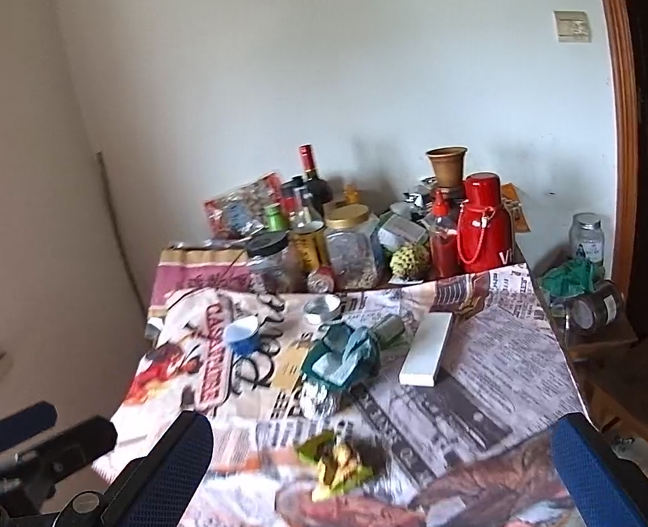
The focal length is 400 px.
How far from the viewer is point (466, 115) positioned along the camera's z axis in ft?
2.958

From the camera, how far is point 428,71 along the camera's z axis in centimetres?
87.4

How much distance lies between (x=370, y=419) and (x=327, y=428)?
0.059 metres

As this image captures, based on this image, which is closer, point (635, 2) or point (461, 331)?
point (461, 331)

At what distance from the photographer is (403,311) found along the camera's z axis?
70.6 centimetres

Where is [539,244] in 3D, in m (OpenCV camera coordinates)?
(0.589, -0.064, 1.001)

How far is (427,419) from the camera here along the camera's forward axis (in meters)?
0.464

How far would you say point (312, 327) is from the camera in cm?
73.2

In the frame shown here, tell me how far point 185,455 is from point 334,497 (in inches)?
15.83

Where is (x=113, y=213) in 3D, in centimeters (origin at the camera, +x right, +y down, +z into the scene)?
(-72.0, -18.3, 123.7)

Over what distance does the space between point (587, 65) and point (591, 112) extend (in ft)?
0.407

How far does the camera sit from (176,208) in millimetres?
1182

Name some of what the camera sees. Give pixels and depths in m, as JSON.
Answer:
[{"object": "wrapper", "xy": [340, 463], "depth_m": 0.427}]

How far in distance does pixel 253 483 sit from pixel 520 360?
1.311 ft

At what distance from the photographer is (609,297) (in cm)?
81.3

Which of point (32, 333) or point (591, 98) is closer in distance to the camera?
point (591, 98)

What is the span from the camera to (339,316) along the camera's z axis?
2.437ft
